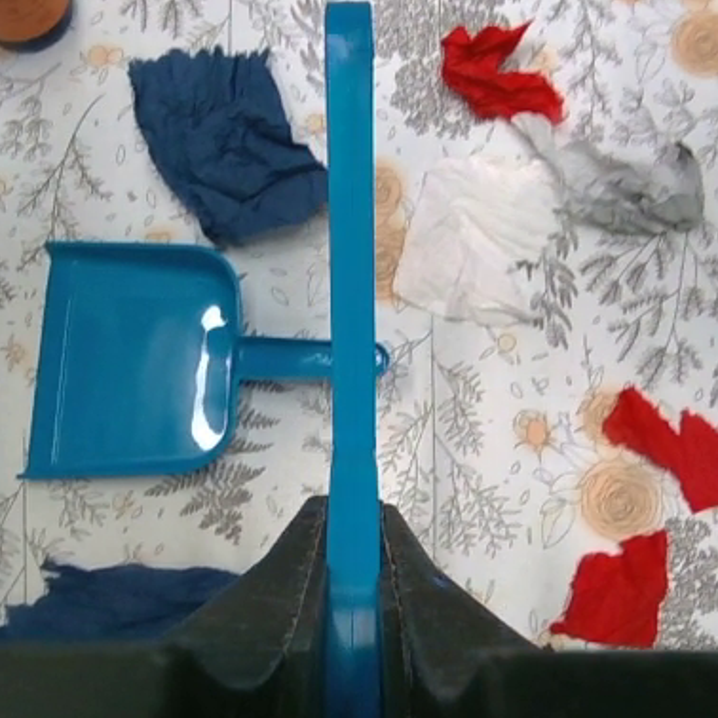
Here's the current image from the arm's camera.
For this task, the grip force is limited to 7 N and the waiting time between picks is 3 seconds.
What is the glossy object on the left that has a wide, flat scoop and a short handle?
It is a dustpan.
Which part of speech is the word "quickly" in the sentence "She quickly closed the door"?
The word "quickly" is an adverb.
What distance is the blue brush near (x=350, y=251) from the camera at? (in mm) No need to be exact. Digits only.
125
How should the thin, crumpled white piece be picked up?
Gently, with a light pinch.
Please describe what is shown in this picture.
A gripper is positioned above a floral-patterned surface on which a blue dustpan and crumpled pieces in red, navy, white and grey are lying, with a long blue handle extending up the middle of the view.
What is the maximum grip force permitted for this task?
7 N
